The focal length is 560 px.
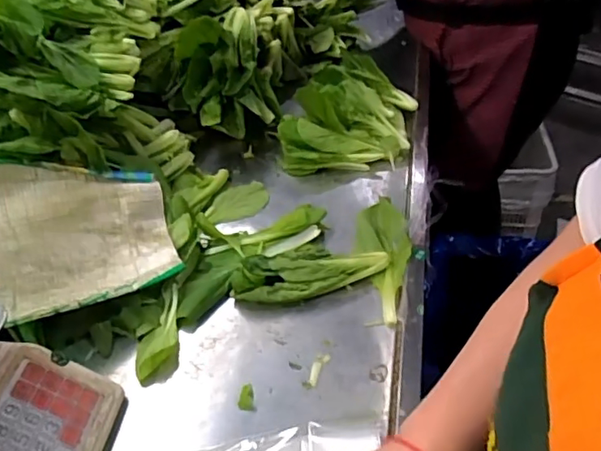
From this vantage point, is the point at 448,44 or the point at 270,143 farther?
the point at 448,44

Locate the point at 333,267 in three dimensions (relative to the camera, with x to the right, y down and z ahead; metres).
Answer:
(0.038, 0.045, 0.603)

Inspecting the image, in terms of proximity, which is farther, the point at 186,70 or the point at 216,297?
the point at 186,70

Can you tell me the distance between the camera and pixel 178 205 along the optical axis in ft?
2.252

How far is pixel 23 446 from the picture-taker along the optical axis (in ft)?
1.469

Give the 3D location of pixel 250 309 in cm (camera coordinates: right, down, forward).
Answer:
(-5.2, 9.0, 60.0)

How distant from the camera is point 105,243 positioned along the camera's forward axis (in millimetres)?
649

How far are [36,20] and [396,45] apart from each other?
2.067 ft

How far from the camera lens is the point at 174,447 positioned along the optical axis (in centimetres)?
48.4

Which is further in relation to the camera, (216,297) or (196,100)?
(196,100)

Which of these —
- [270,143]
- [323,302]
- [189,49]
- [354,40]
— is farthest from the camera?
[354,40]

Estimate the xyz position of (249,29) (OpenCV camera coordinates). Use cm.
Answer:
(-7.3, -29.2, 84.5)

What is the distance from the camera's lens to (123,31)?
739mm

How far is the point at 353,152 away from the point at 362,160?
0.056ft

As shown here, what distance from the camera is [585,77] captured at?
2246 mm

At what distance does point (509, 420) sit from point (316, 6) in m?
0.946

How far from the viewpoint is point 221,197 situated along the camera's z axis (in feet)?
2.420

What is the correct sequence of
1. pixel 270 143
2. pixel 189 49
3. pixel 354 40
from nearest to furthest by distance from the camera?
pixel 189 49, pixel 270 143, pixel 354 40

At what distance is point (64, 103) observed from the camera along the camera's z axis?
618mm

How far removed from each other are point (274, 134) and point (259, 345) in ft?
1.228

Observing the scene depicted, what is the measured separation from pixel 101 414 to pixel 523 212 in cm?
145.9

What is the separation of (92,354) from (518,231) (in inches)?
57.36

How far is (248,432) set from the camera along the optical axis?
491 millimetres
